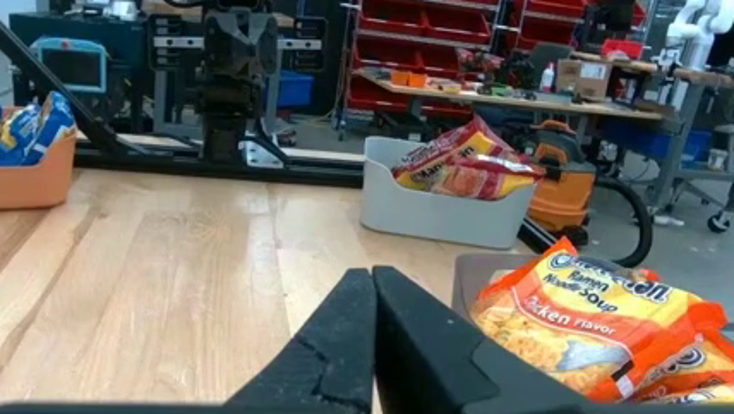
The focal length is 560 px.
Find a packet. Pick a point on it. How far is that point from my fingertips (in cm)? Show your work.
Where the fingertips would meet: at (364, 289), depth ≈ 10.9 cm
Packet: at (597, 327), depth ≈ 31.5 cm
Ahead = object depth - fingertip depth = 31.5 - 10.9 = 20.6 cm
Right of the fingertips ≈ 15.4 cm
Down from the fingertips ≈ 5.7 cm
Straight-line distance = √(ahead² + right² + down²) = √(20.6² + 15.4² + 5.7²) = 26.3 cm
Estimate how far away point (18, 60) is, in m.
0.667
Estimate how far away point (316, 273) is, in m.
0.525
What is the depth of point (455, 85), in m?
3.230
